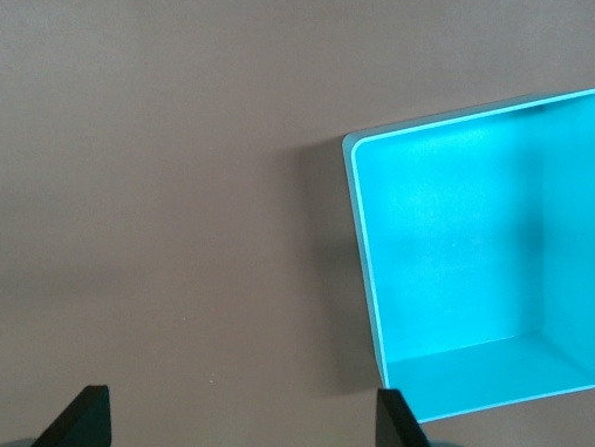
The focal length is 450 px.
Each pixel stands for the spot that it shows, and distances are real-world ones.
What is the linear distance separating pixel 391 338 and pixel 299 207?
0.695ft

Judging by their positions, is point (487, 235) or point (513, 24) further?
point (487, 235)

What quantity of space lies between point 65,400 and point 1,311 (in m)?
0.142

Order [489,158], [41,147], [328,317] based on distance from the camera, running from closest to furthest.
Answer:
[41,147] < [489,158] < [328,317]

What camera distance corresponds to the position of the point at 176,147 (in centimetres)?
48.1

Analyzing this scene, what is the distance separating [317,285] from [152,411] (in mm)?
276

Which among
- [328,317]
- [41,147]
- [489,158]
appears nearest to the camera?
[41,147]

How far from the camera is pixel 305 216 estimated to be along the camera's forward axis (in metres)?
0.518

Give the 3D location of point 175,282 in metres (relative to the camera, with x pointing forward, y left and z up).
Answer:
(0.528, 0.145, -0.069)

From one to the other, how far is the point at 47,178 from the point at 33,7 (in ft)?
0.553

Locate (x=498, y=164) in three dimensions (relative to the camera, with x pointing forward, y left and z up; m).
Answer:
(0.522, -0.227, 0.066)

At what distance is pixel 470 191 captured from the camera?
0.529m

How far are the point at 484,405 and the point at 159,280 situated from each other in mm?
389

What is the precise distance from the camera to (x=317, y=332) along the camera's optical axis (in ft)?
1.861

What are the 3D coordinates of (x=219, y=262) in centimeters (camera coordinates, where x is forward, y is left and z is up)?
(52.6, 9.1, -4.5)

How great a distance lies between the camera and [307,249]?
1.742ft

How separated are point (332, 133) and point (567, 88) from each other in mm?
260

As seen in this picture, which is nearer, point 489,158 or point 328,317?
point 489,158

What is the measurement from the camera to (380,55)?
18.65 inches

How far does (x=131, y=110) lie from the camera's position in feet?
1.528

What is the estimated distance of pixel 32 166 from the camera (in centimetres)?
47.2

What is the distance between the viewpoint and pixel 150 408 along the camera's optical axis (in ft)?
1.897

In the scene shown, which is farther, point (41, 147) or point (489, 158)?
point (489, 158)
